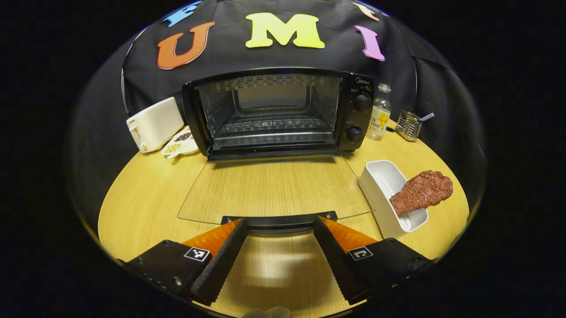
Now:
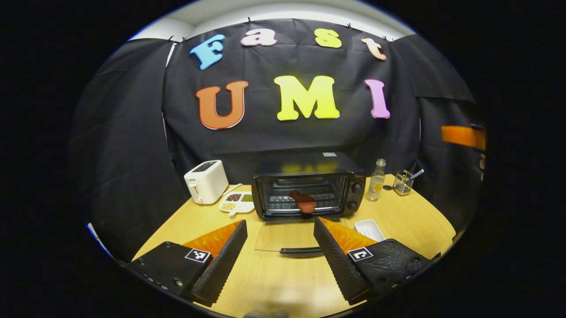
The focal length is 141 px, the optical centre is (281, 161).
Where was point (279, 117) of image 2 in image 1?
[248, 45]
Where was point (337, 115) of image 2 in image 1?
[321, 45]
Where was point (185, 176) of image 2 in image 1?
[128, 120]
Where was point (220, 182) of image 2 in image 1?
[170, 122]
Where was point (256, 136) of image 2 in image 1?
[218, 66]
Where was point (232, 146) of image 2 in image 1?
[189, 82]
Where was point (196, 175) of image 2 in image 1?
[137, 115]
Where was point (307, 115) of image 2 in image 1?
[283, 42]
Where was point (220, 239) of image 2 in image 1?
on the gripper
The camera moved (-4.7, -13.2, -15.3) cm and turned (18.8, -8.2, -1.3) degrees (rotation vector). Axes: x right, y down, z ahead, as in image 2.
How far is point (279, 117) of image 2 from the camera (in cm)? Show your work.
Same point in image 1: (248, 45)
Lens distortion: too large to triangulate
Depth ≈ 68.5 cm
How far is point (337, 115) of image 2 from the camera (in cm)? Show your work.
Same point in image 1: (321, 45)
Lens distortion: too large to triangulate
Depth ≈ 67.6 cm
